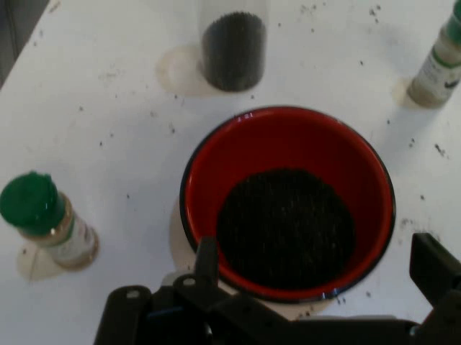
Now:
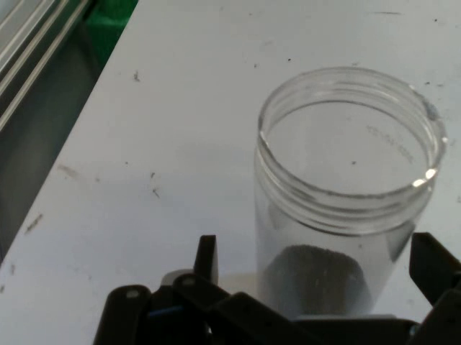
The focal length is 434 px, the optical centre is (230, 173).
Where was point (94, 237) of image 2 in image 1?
[96, 18]
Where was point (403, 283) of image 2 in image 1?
[299, 54]
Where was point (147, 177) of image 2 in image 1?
out of view
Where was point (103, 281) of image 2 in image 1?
[103, 44]
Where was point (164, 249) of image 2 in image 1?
[145, 28]
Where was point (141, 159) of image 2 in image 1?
out of view
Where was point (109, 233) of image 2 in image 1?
[107, 17]
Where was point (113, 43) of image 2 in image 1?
out of view
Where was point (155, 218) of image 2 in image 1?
[139, 9]
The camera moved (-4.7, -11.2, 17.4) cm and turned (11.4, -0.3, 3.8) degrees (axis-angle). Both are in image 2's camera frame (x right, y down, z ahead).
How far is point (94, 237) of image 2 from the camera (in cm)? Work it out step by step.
Match in image 1: (96, 18)
Lens distortion: small
With the camera's turn undone = (96, 18) rotated by (-11.4, 0.3, -3.8) degrees = (98, 119)
Disparity in y = 119 - 237 = -118 px
Pixels from centre = 119 - 173 = -54 px
Depth = (focal length · move down - pixels from centre · move ahead) / disparity = (434 · (-11.2) - (-54) · 17.4) / (-118) = (-4860.8 - (-939.6)) / (-118) = -3921.2 / (-118) = 33.2 cm
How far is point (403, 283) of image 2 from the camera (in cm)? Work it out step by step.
Match in image 1: (299, 54)
Lens distortion: small
With the camera's turn undone = (299, 54) rotated by (-11.4, 0.3, -3.8) degrees = (294, 139)
Disparity in y = 139 - 283 = -144 px
Pixels from centre = 139 - 173 = -34 px
Depth = (focal length · move down - pixels from centre · move ahead) / disparity = (434 · (-11.2) - (-34) · 17.4) / (-144) = (-4860.8 - (-591.6)) / (-144) = -4269.2 / (-144) = 29.6 cm
